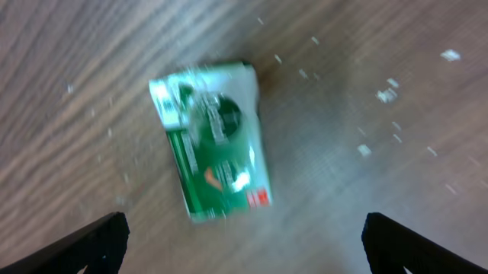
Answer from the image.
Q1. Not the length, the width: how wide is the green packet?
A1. About 5.0 centimetres

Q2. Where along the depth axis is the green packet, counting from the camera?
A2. About 12.9 centimetres

